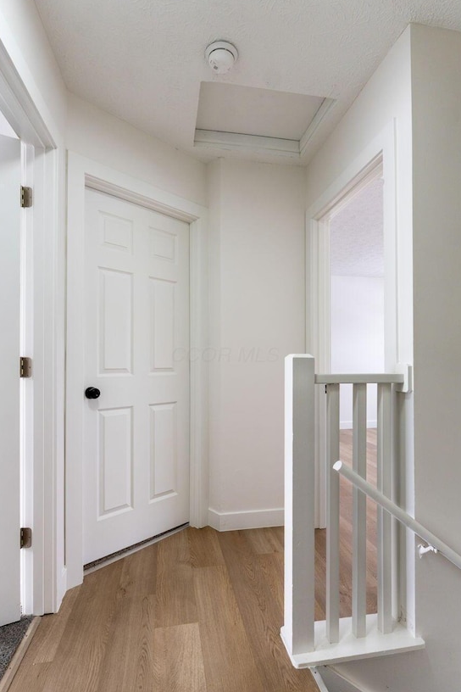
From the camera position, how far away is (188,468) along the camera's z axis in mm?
2239

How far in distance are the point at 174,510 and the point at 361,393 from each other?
4.75 feet

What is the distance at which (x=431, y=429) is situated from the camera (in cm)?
133

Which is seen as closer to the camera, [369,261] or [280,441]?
[280,441]

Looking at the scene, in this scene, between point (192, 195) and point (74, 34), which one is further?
point (192, 195)

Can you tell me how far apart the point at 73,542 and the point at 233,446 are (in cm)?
100

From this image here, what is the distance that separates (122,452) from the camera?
1900 millimetres

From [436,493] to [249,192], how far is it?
1.95m

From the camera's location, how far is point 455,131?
4.54 ft

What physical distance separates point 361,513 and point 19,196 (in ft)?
6.08

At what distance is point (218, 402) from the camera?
219cm

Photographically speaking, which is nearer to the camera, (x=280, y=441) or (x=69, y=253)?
(x=69, y=253)

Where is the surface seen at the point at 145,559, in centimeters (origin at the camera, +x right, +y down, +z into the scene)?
(-46, 114, 182)

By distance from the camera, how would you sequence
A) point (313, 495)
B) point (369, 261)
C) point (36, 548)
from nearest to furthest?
point (313, 495)
point (36, 548)
point (369, 261)

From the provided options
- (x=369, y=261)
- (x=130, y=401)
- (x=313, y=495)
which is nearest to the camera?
(x=313, y=495)

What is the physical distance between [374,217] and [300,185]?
4.91ft

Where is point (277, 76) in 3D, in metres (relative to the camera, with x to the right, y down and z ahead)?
(0.22, -1.24, 1.64)

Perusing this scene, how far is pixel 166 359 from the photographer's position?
2.15 meters

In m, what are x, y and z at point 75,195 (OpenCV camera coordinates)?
(-0.74, -0.71, 1.65)

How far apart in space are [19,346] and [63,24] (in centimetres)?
128

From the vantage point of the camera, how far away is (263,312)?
228 cm

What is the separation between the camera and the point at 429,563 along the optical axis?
1.29 meters

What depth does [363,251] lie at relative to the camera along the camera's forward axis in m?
4.55
